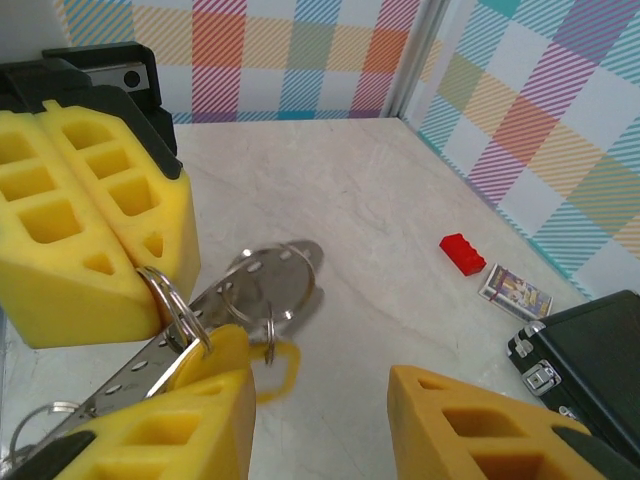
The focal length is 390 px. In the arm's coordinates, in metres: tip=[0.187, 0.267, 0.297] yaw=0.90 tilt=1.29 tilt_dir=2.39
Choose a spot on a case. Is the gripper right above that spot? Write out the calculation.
Case: at (576, 359)
Going straight down, the gripper lands: below the image
Offset right in the image ≈ 0.330 m
Offset up in the image ≈ 0.170 m
Image right, in the arm's axes = (cos(yaw), sin(yaw)) = (cos(0.90), sin(0.90)) = (0.622, 0.783)
Image up, in the arm's axes = (-sin(yaw), cos(yaw)) = (-0.783, 0.622)
Move = offset right × image right + offset up × image up = 0.330 × (0.622, 0.783) + 0.170 × (-0.783, 0.622) = (0.072, 0.364) m
Goal = tip + move = (0.187, 0.267) + (0.072, 0.364) = (0.259, 0.631) m
Length of the move = √(0.072² + 0.364²) = 0.371 m
Lined up (within 0.02 m)? 0.371 ≥ 0.02, so no
